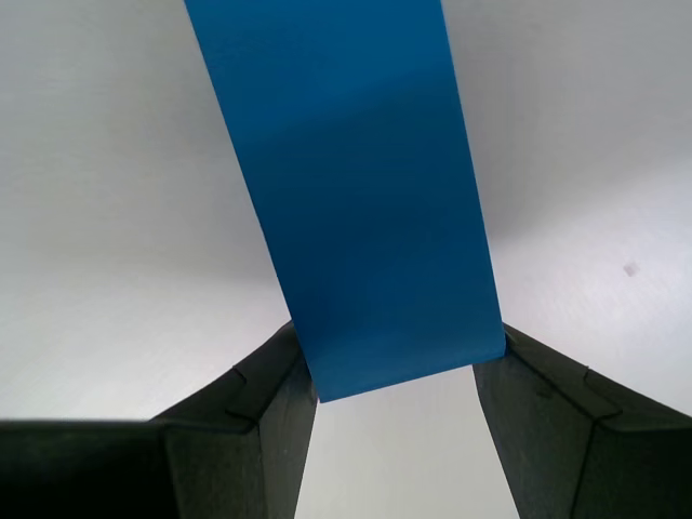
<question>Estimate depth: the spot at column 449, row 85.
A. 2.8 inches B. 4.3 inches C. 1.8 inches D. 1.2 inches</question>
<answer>A. 2.8 inches</answer>
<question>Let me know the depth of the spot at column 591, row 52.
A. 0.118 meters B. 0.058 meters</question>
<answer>A. 0.118 meters</answer>
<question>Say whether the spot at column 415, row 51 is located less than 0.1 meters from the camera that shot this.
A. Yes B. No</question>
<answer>A. Yes</answer>
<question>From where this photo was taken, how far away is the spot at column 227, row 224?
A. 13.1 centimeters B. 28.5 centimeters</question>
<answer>A. 13.1 centimeters</answer>
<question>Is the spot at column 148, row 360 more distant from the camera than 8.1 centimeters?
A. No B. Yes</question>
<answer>B. Yes</answer>
